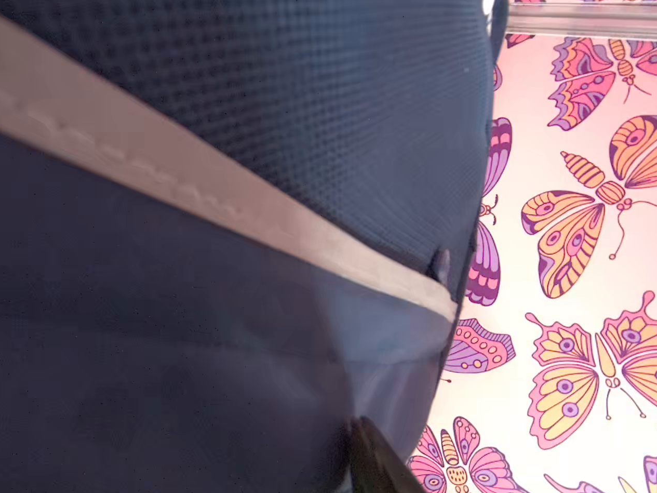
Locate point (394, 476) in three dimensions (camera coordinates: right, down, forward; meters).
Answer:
(0.012, 0.042, 0.074)

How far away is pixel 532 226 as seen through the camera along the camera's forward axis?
701 millimetres

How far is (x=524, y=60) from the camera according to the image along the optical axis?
0.739 m

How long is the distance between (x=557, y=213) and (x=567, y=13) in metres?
0.326

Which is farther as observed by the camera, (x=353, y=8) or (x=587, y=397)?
(x=587, y=397)

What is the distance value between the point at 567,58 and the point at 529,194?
23.5 cm

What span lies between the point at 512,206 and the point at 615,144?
16.4cm

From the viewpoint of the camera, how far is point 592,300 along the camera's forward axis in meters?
0.659

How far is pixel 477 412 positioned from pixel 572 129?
0.489 meters

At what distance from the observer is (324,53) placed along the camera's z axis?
0.058 m

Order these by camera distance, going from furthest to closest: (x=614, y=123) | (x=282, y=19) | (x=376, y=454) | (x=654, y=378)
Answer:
(x=614, y=123) > (x=654, y=378) > (x=376, y=454) > (x=282, y=19)

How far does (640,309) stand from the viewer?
0.638m

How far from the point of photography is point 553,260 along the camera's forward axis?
68.3 cm

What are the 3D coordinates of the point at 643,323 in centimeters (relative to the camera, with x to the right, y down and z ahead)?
(45.6, 10.6, 63.5)

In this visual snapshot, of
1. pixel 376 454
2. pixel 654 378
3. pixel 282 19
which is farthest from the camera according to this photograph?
pixel 654 378

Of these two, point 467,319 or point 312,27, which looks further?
point 467,319

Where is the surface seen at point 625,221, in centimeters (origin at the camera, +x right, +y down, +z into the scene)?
(45.3, -3.9, 65.8)

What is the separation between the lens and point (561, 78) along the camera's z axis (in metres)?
0.714

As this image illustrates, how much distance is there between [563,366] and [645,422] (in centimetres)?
10.5

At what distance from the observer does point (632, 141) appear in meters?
0.667

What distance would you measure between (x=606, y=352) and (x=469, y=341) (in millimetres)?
182

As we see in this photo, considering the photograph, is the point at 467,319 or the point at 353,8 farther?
the point at 467,319

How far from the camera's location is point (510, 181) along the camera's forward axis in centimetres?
72.2
